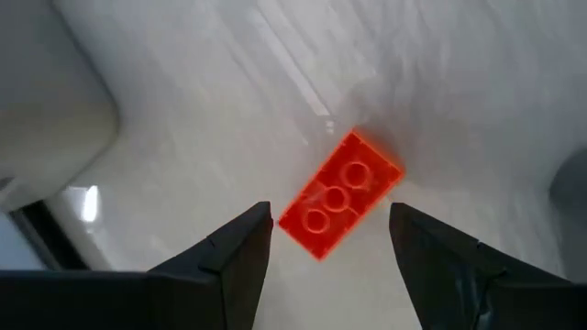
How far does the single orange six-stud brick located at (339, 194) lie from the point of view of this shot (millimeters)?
140
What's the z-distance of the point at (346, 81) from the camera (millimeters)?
151
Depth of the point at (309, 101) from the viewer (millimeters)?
160
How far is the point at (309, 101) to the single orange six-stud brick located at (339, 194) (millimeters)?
54
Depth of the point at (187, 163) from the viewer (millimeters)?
195
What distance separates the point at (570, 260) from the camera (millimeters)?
138
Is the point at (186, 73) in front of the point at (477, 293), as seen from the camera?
Nope.
